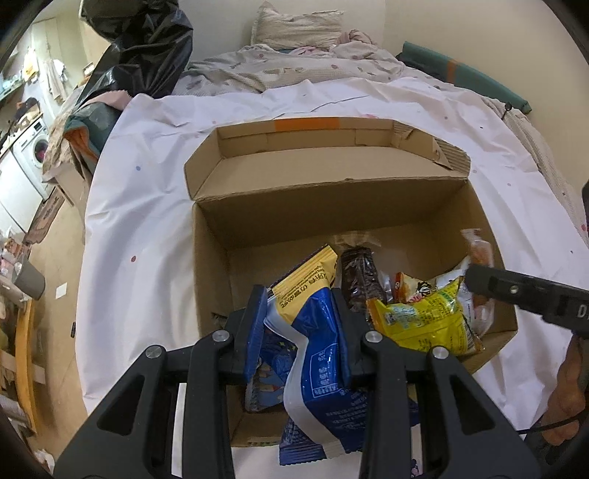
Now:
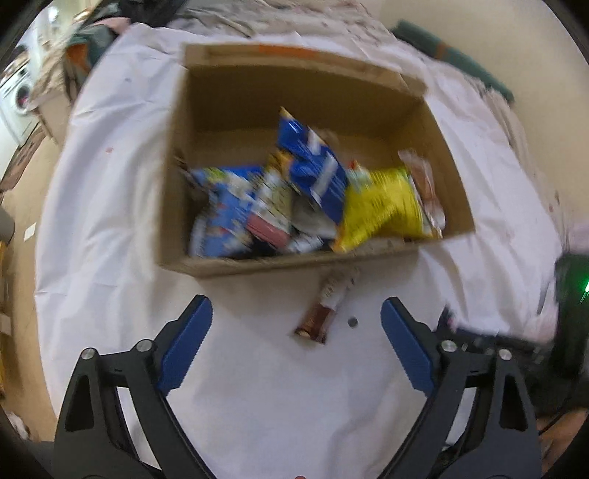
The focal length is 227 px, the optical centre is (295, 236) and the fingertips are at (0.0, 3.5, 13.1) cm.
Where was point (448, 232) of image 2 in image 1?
[492, 331]
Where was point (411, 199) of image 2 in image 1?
[458, 330]
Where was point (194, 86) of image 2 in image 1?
[211, 217]
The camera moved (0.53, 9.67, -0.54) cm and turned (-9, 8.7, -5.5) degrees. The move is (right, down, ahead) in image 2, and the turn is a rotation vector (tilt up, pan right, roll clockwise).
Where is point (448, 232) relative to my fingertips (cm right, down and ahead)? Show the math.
Match in image 1: (492, 331)
Lens distortion: too large to triangulate
Depth ≈ 21.8 cm
Right of the camera ≈ 17.5 cm
Down from the camera ≈ -0.5 cm
From the fingertips = (right, down, depth) - fingertips = (17.5, -0.5, 21.8) - (0.0, 3.5, 13.1) = (17.5, -4.0, 8.7) cm
If I closed now, would that point be between the fingertips? no
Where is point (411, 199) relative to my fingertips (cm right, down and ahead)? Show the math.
Match in image 1: (458, 330)
Lens distortion: too large to triangulate
Depth ≈ 17.8 cm
Right of the camera ≈ 10.1 cm
Down from the camera ≈ -3.2 cm
From the fingertips = (right, down, depth) - fingertips = (10.1, -3.2, 17.8) - (0.0, 3.5, 13.1) = (10.1, -6.7, 4.7) cm
If I closed now, would that point be between the fingertips? no
